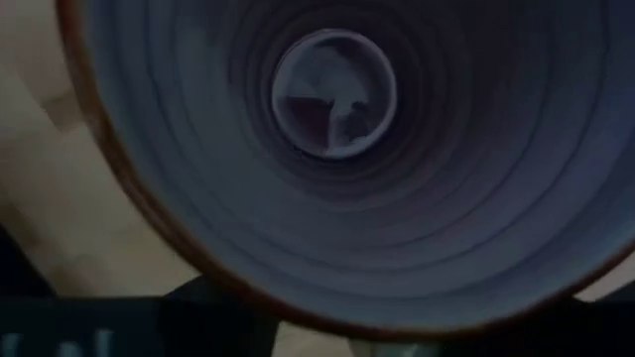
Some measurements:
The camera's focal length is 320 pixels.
Input: Estimate the camera's range to the spot at pixel (95,290).
Options: 64 mm | 153 mm | 42 mm | 99 mm
Output: 153 mm
Input: what depth is the spot at pixel (59,53) at
Options: 130 mm | 42 mm | 74 mm | 24 mm
Output: 130 mm
Input: Measure the spot at pixel (95,290) to the spot at pixel (59,53), straight line.
Options: 44 mm | 167 mm | 69 mm | 107 mm
Output: 107 mm
